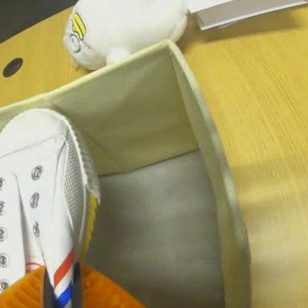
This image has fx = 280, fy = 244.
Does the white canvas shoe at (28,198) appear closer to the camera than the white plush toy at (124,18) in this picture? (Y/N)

Y

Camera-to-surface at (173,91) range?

0.199m

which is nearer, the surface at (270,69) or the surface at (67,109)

the surface at (67,109)

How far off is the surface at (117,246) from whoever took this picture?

0.300m

